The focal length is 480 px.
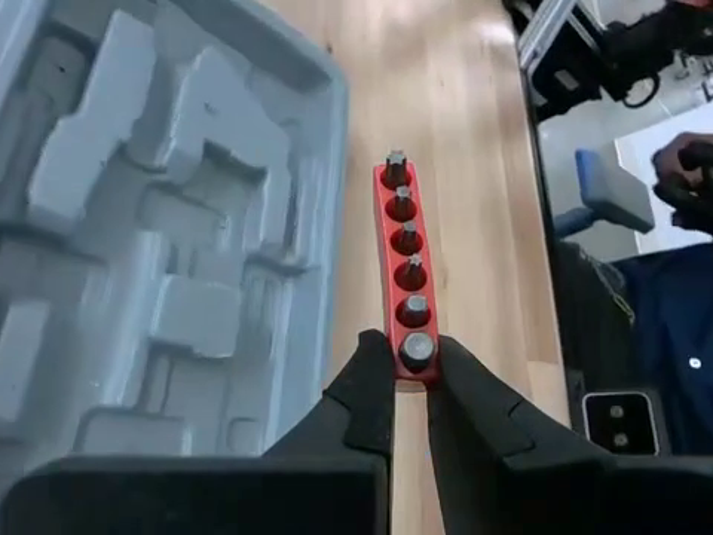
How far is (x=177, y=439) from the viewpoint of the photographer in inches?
5.71

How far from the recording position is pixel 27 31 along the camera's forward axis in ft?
0.389

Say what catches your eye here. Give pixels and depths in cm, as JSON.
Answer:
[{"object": "red bit holder", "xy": [404, 271], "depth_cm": 10.1}]

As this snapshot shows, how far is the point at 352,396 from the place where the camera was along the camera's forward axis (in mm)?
74

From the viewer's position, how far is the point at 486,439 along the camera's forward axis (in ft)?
0.199

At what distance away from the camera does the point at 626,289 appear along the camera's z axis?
25.22 inches

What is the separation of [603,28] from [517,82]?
256mm

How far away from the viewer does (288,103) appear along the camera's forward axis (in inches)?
8.51

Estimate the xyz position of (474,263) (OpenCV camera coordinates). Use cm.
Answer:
(7.2, -0.2, 29.5)

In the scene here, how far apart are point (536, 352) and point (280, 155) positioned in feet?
0.727

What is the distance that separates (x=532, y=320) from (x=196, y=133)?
251 mm

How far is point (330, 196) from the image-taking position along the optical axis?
20.4 centimetres

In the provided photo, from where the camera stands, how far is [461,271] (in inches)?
11.16

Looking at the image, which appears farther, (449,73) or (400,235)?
(449,73)

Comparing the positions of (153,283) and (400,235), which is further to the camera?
(153,283)

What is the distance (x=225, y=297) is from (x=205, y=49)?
0.313ft

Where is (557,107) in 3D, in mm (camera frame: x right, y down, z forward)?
(247, -196, 587)

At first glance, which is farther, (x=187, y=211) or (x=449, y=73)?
(x=449, y=73)
